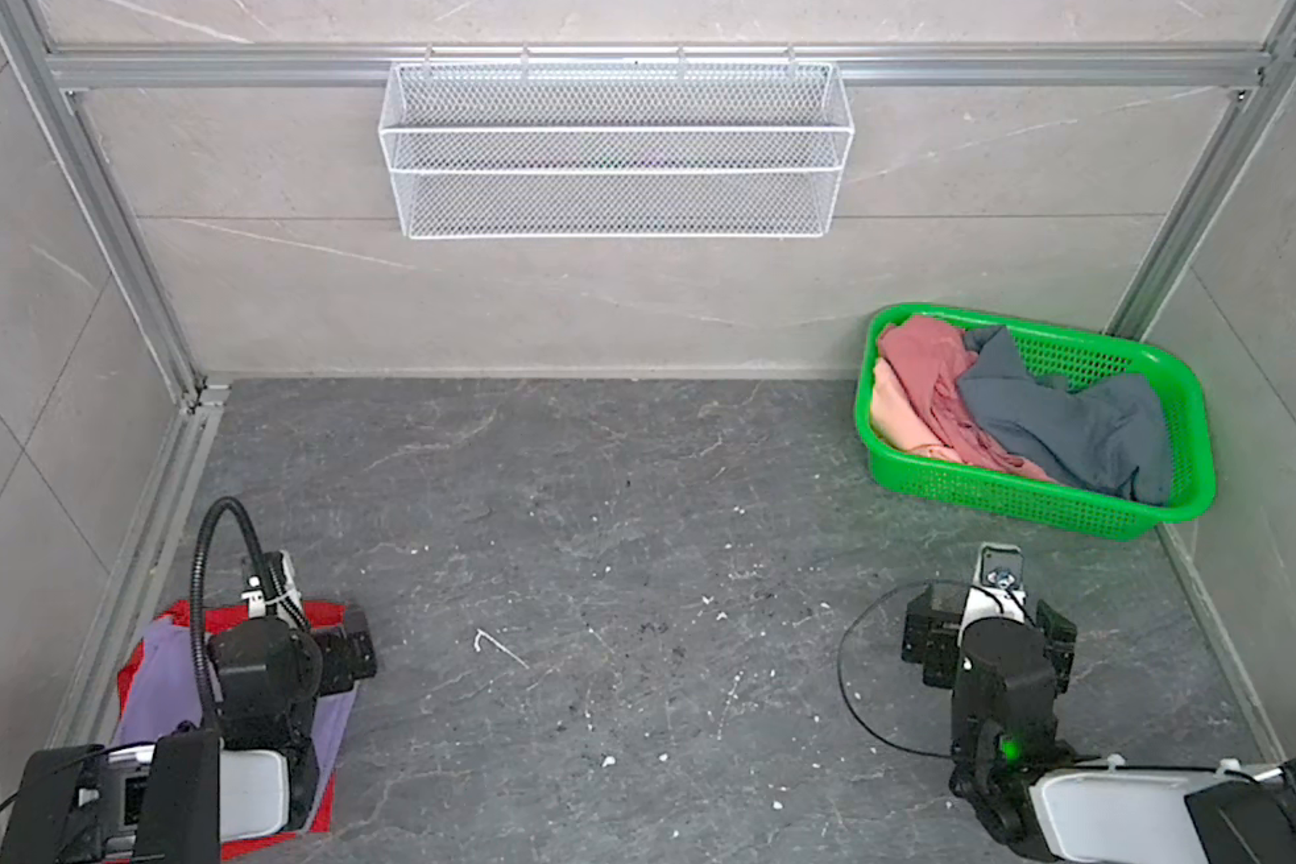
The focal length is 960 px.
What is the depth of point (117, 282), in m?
1.104
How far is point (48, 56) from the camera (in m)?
0.912
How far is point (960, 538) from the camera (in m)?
1.082
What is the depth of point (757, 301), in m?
1.181
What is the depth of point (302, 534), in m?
1.077
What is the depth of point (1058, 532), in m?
1.071
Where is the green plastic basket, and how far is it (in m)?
(1052, 352), 1.159 m
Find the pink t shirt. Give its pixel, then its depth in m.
(919, 402), 1.059 m
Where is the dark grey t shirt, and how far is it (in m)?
(1109, 437), 1.080 m
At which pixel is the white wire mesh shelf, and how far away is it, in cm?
(451, 160), 89.5 cm
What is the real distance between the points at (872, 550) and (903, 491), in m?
0.086
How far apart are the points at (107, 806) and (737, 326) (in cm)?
88.9
